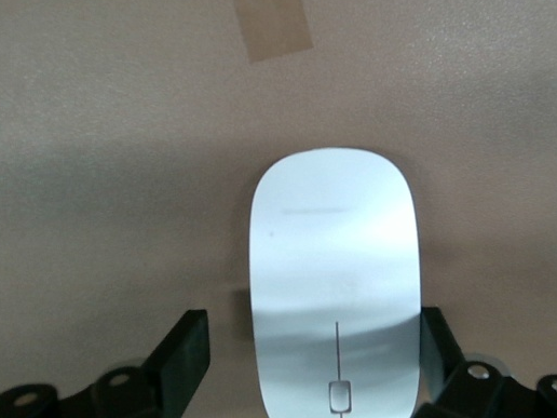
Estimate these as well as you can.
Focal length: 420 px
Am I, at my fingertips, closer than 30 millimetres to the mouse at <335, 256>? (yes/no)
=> no
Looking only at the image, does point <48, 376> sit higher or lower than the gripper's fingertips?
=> lower
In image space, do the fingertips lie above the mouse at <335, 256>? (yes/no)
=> no
